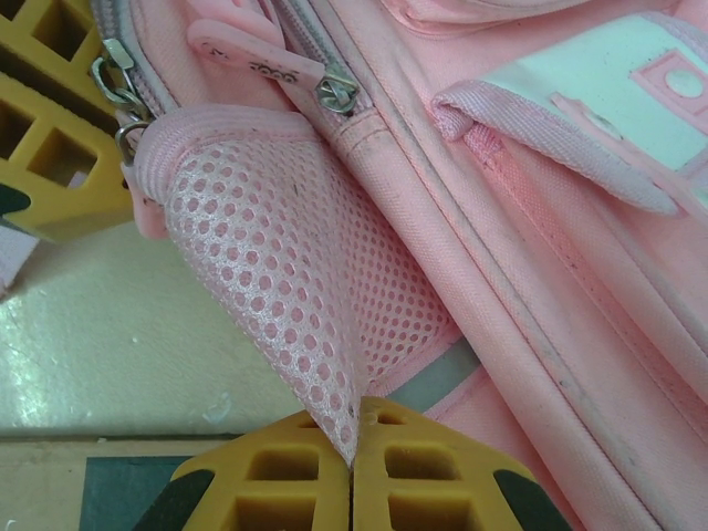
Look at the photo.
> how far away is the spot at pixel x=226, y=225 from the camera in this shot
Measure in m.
roughly 0.073 meters
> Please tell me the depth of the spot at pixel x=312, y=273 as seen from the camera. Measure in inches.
roughly 3.1 inches
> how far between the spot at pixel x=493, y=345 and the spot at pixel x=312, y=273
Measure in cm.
roughly 5.1 centimeters
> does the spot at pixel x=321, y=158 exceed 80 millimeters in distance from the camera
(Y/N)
Y
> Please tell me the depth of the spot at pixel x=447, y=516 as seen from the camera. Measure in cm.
roughly 6.1 centimeters
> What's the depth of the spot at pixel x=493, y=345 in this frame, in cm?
roughly 10.3 centimeters
